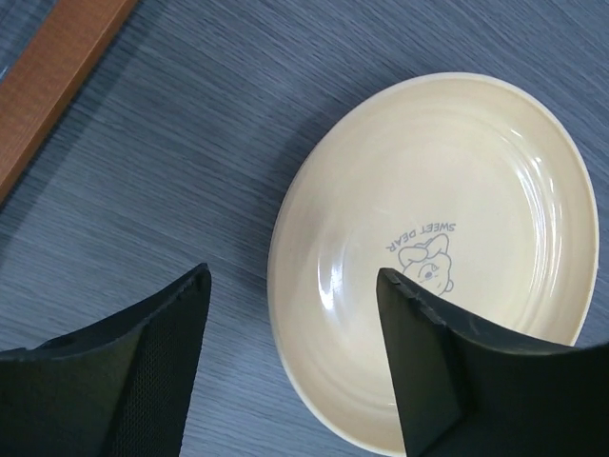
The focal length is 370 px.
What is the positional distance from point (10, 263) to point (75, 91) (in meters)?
0.084

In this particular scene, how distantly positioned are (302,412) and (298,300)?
7.3 cm

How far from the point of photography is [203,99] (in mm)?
183

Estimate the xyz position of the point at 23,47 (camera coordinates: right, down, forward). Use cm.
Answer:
(-12.2, -7.9, 15.9)

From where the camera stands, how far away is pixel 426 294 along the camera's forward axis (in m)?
0.114

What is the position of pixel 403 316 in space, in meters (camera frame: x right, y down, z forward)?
(0.030, 0.027, 0.115)

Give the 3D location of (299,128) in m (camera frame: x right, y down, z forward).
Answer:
(-0.003, -0.054, 0.197)

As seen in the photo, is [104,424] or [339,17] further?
[339,17]

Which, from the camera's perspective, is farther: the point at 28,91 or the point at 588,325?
the point at 588,325

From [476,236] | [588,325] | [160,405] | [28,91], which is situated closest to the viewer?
[160,405]

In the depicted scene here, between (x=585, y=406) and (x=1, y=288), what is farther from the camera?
(x=1, y=288)

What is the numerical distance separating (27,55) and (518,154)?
0.240m

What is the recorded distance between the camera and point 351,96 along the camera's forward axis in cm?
20.2

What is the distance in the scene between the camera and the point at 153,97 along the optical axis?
177mm

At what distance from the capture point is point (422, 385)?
10.0 cm

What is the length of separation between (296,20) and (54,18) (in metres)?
0.107

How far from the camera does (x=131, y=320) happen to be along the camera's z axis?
92mm

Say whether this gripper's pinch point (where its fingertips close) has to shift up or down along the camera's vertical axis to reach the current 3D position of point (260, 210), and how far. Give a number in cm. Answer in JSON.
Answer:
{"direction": "up", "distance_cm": 2.9}

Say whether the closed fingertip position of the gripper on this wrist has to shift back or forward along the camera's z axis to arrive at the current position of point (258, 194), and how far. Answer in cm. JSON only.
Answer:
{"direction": "forward", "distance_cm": 4.6}

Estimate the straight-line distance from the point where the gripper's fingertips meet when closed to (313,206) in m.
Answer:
0.050

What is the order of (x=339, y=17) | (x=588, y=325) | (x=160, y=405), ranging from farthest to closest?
(x=588, y=325), (x=339, y=17), (x=160, y=405)

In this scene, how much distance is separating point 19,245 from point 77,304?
37mm

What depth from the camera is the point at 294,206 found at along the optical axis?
18.2cm

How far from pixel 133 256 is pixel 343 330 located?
117mm

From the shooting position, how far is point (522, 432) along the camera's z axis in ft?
0.199

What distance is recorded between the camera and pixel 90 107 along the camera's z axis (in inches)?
6.73

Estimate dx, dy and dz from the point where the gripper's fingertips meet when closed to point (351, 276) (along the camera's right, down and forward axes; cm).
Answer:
(2.9, 0.7, 5.6)
